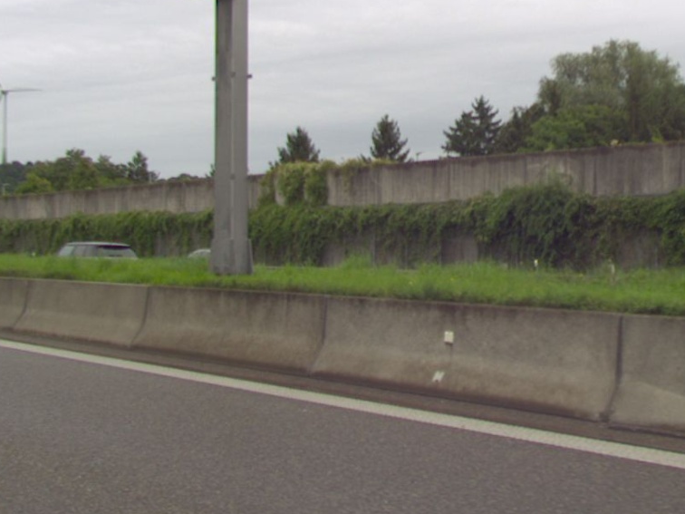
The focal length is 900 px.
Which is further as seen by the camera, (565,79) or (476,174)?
(565,79)

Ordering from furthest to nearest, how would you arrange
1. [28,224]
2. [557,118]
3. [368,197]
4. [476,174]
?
[28,224]
[557,118]
[368,197]
[476,174]

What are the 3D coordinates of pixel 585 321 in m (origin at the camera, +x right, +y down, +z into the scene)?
(1.94, 0.50, 7.04)

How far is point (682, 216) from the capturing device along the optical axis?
3615 cm

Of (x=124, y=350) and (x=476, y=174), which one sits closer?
(x=124, y=350)

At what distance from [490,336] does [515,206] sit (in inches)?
1376

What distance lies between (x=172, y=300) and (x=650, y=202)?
30178 mm

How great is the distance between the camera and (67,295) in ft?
44.7

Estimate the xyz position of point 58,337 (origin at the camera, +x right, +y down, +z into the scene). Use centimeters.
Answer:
(-390, 108, 1323)

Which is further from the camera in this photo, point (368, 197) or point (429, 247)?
point (368, 197)

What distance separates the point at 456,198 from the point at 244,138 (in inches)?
1325

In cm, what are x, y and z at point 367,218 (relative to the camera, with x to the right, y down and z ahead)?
(146, -208, 5024)

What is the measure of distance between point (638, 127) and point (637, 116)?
4.17 feet

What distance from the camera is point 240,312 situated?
10.5 m

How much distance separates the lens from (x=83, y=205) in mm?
77149

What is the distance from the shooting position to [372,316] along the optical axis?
8.82m

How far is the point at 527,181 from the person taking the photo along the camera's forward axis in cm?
4320

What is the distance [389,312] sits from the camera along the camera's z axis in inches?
343

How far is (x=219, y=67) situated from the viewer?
45.8 feet

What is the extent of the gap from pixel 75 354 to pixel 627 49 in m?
65.7

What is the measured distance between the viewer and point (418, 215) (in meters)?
47.4

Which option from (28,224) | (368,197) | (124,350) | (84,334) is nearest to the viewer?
(124,350)

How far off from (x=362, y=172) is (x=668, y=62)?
1268 inches
